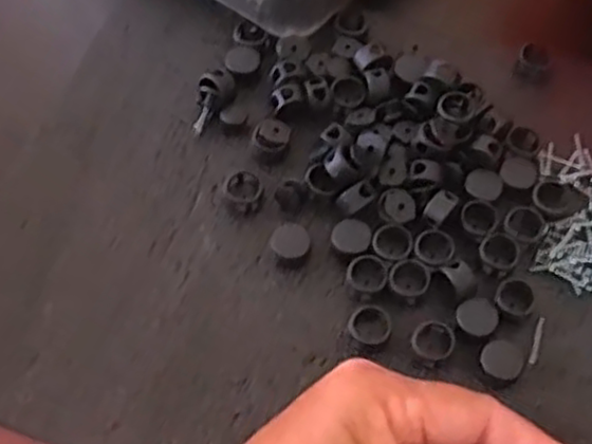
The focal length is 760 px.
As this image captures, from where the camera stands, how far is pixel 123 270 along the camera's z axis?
1.065 feet

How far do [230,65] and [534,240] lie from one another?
0.164m

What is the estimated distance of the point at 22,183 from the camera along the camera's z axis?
0.343 m

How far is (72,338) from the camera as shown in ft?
1.010

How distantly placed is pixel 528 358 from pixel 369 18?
18.5 cm

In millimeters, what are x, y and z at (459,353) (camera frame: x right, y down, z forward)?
(65, 53, 303)

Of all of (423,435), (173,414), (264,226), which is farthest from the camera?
(264,226)

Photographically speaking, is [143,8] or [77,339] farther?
[143,8]

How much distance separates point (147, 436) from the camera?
0.954 ft

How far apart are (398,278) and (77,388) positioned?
0.135 meters

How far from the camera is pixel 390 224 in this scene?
32.2 centimetres

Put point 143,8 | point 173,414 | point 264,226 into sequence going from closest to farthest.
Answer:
point 173,414, point 264,226, point 143,8

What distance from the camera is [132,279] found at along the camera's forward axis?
0.324 meters

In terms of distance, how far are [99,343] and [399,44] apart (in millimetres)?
196

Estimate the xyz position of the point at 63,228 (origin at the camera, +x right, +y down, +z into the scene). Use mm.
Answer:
(-101, 3, 334)

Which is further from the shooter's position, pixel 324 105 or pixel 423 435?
pixel 324 105

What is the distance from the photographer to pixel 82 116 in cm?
36.0

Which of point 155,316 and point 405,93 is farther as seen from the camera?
point 405,93

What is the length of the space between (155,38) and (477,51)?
162 millimetres

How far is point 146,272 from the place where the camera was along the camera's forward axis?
1.069 feet

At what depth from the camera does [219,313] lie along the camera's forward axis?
31.6 cm

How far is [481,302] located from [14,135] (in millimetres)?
222

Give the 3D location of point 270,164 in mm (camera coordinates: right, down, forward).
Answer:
(-12, -26, 350)
